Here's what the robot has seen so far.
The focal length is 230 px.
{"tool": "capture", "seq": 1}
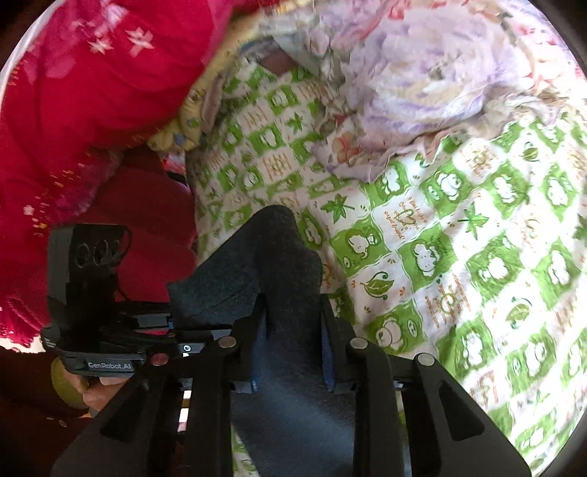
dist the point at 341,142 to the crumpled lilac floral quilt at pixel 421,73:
11.5 cm.
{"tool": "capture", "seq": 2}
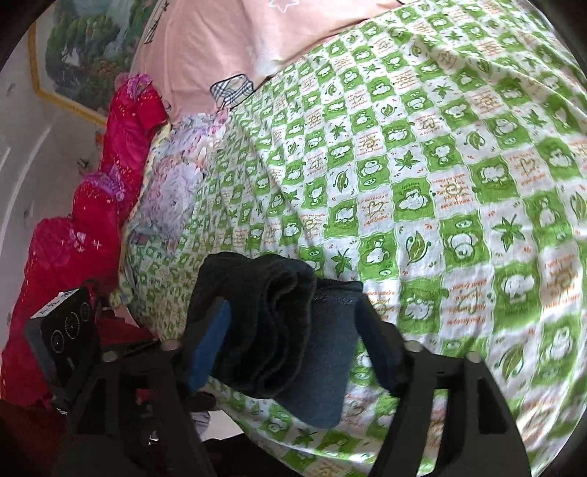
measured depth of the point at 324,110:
31.0 cm.
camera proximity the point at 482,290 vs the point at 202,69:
The point at 482,290.
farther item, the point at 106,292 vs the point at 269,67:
The point at 106,292.
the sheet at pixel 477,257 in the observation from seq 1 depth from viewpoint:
12.6 cm.
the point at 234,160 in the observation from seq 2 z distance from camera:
48.0 cm.
